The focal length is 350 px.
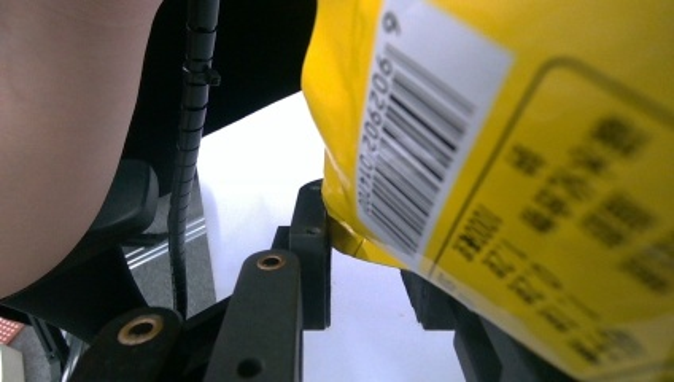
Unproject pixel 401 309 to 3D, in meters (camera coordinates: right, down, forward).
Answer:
(0.039, 0.072, 0.209)

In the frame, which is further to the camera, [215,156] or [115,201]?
[215,156]

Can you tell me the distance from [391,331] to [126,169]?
246 millimetres

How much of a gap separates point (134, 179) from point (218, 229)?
0.255ft

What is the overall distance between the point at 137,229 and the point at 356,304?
0.17 meters

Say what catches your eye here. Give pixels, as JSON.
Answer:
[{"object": "bag", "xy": [515, 159]}]

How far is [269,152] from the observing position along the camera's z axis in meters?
0.35

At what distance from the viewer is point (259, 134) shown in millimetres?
376

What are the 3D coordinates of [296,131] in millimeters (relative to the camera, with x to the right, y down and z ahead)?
(-41, -61, 359)

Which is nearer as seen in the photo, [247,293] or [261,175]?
[247,293]

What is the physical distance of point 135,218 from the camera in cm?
24.9

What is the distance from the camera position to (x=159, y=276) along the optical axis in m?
1.13

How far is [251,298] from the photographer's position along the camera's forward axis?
6.2cm

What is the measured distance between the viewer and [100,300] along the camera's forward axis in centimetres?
31.0

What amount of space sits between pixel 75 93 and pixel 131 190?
0.15m

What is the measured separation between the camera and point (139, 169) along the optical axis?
11.28 inches

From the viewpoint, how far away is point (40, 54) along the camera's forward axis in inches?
4.62

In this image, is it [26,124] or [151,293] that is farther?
[151,293]
